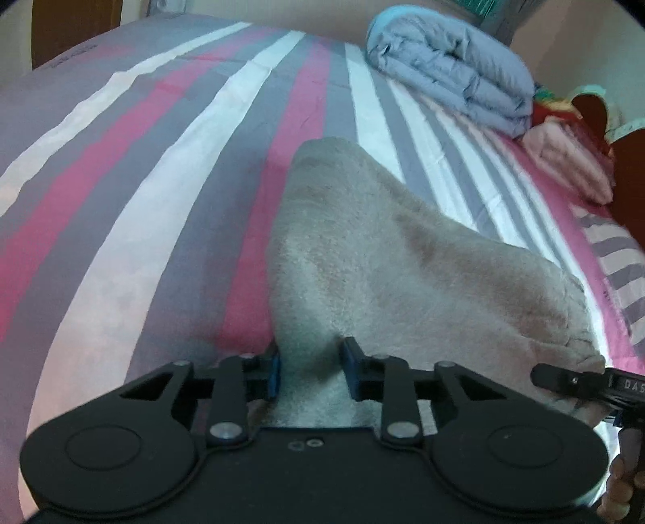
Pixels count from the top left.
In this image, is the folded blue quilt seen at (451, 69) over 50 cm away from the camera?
Yes.
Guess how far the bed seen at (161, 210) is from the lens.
Approx. 21.2 cm.
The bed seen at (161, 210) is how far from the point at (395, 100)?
Approx. 52.3 cm.
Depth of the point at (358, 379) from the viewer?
Approx. 10.1 cm.
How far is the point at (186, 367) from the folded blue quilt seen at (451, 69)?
Approx. 92.2 cm.
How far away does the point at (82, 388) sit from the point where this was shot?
Approx. 12.0 cm.
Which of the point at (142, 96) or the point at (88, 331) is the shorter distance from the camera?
The point at (88, 331).
